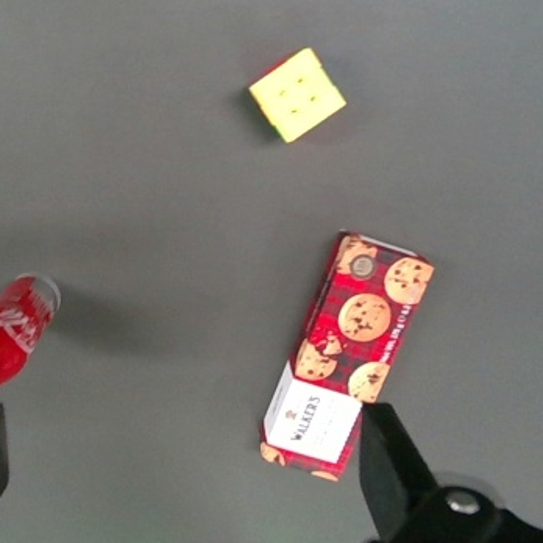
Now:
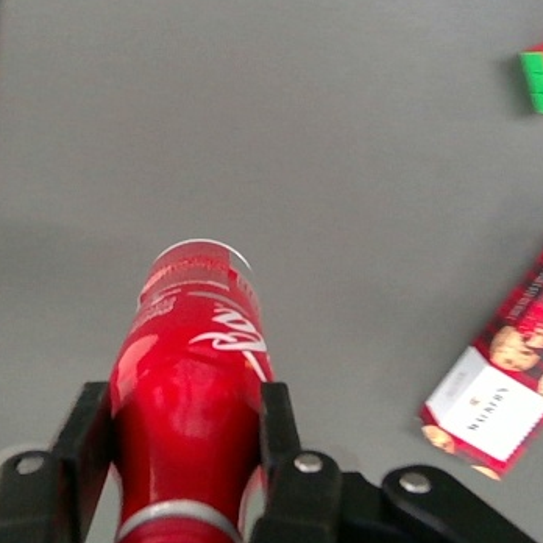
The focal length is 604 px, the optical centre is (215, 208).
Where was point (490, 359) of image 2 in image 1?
[295, 373]
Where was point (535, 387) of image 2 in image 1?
[345, 390]
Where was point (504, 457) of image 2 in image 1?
[335, 459]
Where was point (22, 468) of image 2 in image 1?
on the gripper
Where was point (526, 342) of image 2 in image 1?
[321, 351]
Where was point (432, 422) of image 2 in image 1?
[264, 439]
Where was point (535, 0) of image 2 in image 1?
[245, 35]
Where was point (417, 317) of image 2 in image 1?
[228, 344]
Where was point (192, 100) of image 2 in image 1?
out of view
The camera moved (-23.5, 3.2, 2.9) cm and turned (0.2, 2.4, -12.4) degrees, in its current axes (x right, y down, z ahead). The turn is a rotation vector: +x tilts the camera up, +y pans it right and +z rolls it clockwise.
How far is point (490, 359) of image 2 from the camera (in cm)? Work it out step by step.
In image 1: (295, 373)
Lens distortion: small
Without the rotation = (295, 373) rotated by (-0.2, -2.4, 12.4) degrees = (232, 385)
Parallax in x = 232 − 490 = -258 px
Pixels from centre = 232 − 215 = 17 px
Depth = (focal length × move right − pixels from centre × move ahead) / parallax = (604 × (-23.5) − 17 × 2.9) / (-258) = (-14194 − 49.3) / (-258) = -14243.3 / (-258) = 55.2 cm
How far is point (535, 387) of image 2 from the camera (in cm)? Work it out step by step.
In image 1: (345, 390)
Lens distortion: small
Without the rotation = (345, 390) rotated by (-0.2, -2.4, 12.4) degrees = (277, 412)
Parallax in x = 277 − 535 = -258 px
Pixels from centre = 277 − 215 = 62 px
Depth = (focal length × move right − pixels from centre × move ahead) / parallax = (604 × (-23.5) − 62 × 2.9) / (-258) = (-14194 − 179.8) / (-258) = -14373.8 / (-258) = 55.7 cm
